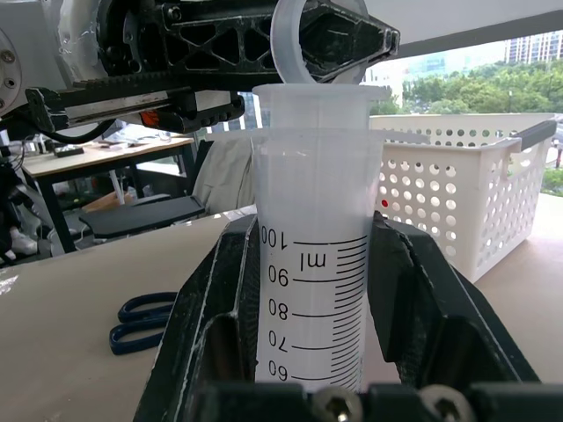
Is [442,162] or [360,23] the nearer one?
[360,23]

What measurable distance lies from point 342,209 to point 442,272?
0.028m

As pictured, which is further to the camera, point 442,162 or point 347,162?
point 442,162

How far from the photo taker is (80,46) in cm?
12.5

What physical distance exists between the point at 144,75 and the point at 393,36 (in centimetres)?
7.4

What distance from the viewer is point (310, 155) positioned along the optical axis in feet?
0.273

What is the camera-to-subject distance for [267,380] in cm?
9.9

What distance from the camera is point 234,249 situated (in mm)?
78

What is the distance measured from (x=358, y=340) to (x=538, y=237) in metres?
0.342

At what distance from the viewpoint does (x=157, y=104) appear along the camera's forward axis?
4.61 inches

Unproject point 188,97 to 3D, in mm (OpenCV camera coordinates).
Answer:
(-30, -39, 118)

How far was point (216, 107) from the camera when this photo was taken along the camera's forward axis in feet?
0.422

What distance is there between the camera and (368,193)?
0.088 metres

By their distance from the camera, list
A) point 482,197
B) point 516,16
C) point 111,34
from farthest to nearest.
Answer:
point 516,16 > point 482,197 > point 111,34

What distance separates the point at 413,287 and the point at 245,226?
0.138 feet

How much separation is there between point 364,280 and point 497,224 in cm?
24.3

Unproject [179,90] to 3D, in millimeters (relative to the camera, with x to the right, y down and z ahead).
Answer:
(-32, -40, 115)

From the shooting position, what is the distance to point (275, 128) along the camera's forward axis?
8.6 cm

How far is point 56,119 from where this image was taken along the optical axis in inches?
3.62

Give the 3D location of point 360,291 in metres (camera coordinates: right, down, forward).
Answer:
(0.023, 0.022, 0.095)

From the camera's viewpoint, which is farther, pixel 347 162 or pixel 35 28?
pixel 35 28

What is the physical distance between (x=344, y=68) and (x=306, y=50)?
1.1 cm

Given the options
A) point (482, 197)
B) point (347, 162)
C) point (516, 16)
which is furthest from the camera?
point (516, 16)
